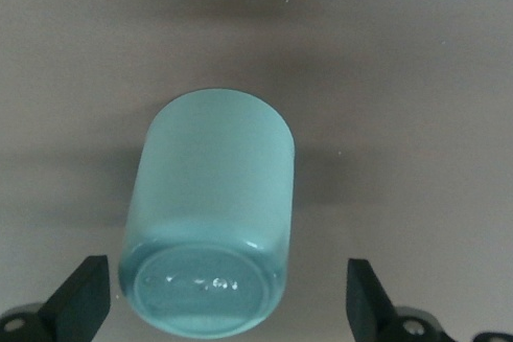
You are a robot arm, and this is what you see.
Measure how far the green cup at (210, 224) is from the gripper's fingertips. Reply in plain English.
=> The green cup at (210, 224) sits 52 millimeters from the gripper's fingertips.
